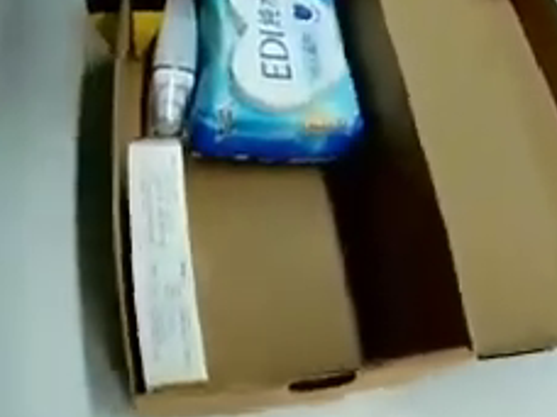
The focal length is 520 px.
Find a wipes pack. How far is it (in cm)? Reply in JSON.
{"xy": [274, 98], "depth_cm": 28.0}
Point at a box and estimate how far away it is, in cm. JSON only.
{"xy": [482, 228], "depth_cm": 26.7}
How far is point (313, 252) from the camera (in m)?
0.33
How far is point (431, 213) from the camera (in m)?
0.27
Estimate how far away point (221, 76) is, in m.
0.28
